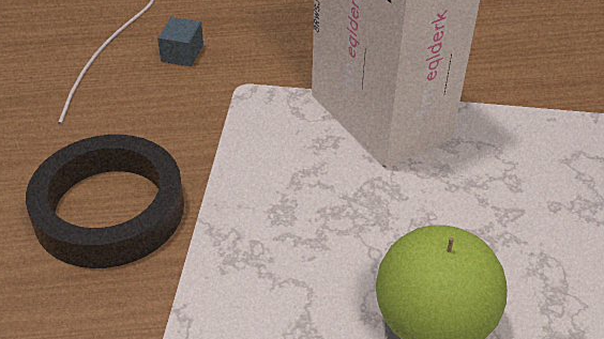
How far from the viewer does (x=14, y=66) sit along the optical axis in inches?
26.44

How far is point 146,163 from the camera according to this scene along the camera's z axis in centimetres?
56.6

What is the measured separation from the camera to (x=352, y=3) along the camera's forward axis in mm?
540

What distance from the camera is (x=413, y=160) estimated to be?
1.953ft

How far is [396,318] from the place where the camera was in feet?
1.47

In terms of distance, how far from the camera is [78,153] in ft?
1.84

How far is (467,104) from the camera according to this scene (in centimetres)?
64.3

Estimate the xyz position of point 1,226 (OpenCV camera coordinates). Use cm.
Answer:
(-20.8, 3.9, 54.5)

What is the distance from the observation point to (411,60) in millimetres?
524

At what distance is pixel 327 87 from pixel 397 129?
0.266 feet

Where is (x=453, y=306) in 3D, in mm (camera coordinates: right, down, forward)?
(82, 74, 432)

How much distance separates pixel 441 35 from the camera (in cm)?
52.5

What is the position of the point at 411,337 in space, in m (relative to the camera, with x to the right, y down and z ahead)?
(0.062, 0.094, 0.449)
